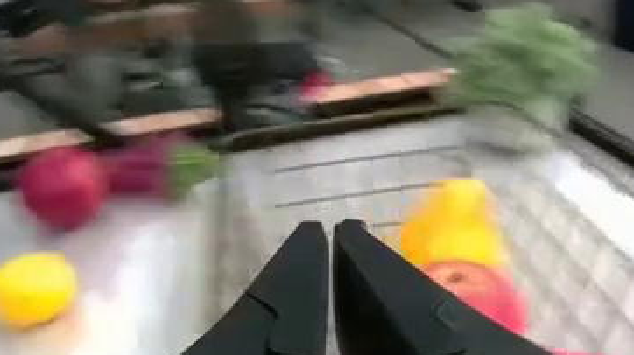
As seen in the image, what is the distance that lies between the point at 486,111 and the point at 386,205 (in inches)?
5.53

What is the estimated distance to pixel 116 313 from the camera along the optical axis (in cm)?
43.9

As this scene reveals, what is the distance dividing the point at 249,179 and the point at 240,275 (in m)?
0.166

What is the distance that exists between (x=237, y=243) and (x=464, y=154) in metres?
0.263

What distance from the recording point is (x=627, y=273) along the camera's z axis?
425 mm

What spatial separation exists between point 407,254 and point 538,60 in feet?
0.920

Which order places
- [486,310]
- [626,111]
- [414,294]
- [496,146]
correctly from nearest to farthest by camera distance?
1. [414,294]
2. [486,310]
3. [496,146]
4. [626,111]

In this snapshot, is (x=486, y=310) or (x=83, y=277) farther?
(x=83, y=277)

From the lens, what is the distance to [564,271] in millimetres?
432

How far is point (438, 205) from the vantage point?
0.375 m

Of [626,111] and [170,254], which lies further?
[626,111]

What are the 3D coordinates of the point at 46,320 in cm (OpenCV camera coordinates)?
(-20.6, 10.9, 42.5)

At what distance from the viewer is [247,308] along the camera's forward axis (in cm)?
7.1

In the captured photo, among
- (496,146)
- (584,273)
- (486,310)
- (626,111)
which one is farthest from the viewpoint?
(626,111)

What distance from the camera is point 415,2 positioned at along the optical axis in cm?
432.6

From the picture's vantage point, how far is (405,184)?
573mm

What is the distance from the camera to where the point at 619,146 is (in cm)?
57.6

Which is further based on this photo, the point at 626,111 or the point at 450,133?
the point at 626,111

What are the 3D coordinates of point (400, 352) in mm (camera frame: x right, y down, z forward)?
(9, 20, 67)

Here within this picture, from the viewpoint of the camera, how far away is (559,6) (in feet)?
12.149

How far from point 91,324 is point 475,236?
29.0 centimetres

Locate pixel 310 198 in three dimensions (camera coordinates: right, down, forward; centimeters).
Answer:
(-0.7, 2.0, 56.8)
